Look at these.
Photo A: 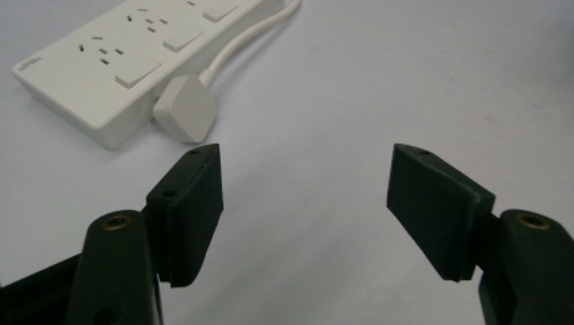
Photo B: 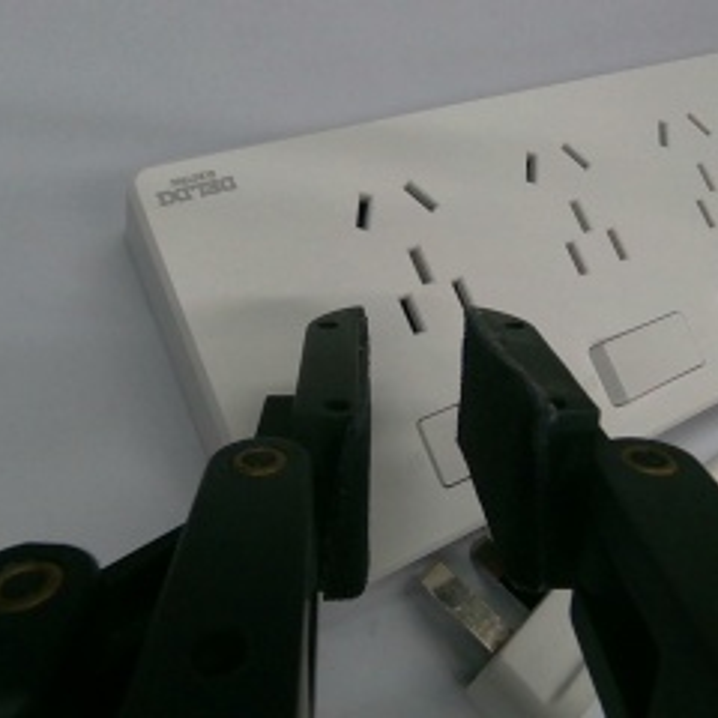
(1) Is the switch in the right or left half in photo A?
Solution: left
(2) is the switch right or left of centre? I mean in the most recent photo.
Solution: right
